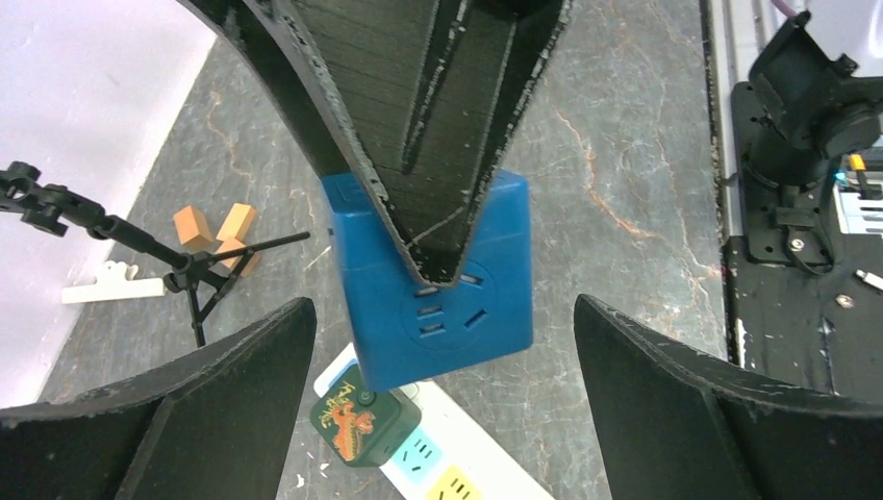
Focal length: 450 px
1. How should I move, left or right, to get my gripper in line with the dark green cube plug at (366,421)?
Pretty sure it's left.
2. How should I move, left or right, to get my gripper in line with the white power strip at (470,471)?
Pretty sure it's right.
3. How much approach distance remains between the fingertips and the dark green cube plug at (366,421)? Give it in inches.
It's 1.2 inches.
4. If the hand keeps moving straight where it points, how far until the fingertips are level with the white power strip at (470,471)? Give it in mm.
Looks like 8 millimeters.
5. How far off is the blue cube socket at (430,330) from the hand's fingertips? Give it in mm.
My estimate: 16 millimeters.
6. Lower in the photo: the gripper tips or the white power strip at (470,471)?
The white power strip at (470,471) is lower in the photo.
